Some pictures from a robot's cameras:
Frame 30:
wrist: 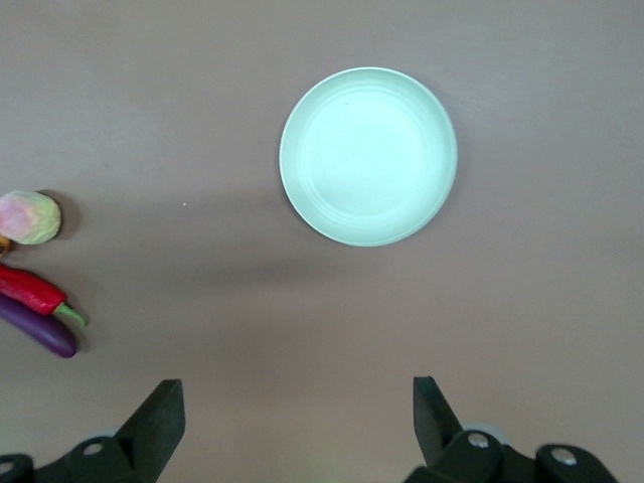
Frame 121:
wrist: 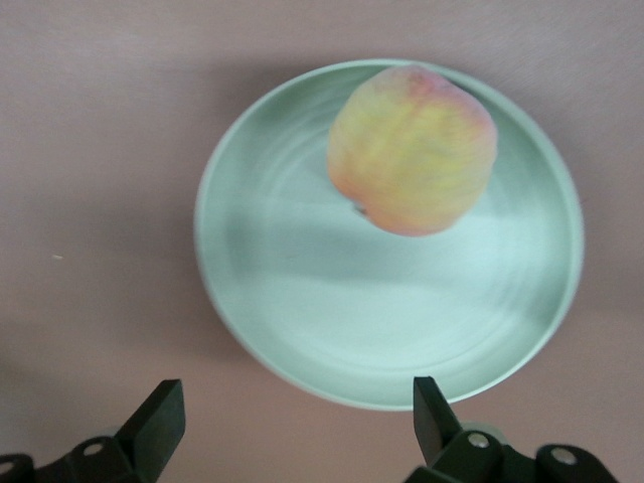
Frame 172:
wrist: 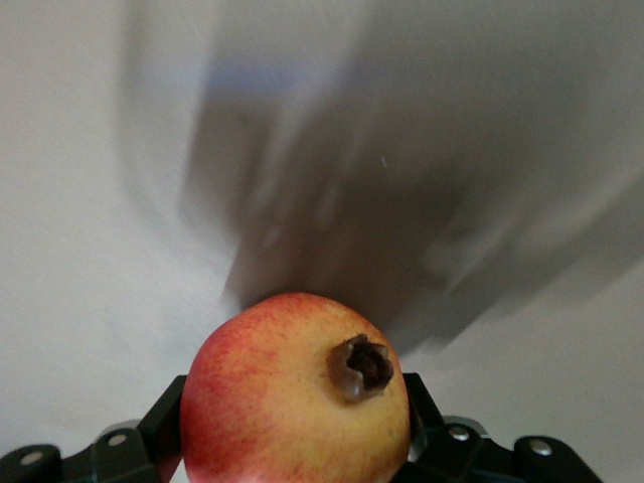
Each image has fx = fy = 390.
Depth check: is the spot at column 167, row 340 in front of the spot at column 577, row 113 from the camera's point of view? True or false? False.
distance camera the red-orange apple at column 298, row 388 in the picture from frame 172 4.4 inches.
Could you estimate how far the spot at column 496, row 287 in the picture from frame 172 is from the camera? 5.4 inches.
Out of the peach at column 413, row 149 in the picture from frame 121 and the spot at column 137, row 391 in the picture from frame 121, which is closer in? The peach at column 413, row 149 in the picture from frame 121.
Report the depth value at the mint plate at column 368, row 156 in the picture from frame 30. 20.5 inches.
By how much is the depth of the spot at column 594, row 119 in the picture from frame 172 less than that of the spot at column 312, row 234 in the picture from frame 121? 6.3 inches.
